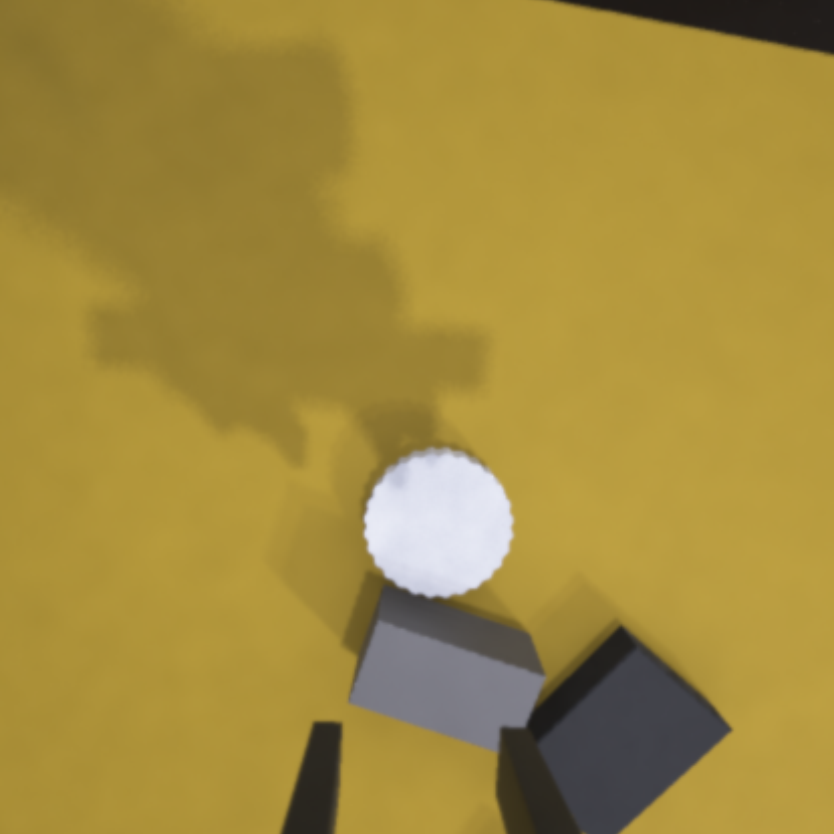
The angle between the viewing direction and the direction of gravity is 6 deg.
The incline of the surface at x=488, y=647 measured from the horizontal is 89 deg.
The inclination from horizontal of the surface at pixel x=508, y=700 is 0 deg.
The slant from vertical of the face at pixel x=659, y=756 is 90 deg.
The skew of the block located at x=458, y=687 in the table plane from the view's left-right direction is 19 deg.
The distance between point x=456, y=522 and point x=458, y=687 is 6.3 centimetres.
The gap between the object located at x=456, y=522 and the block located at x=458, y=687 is 0.6 centimetres.
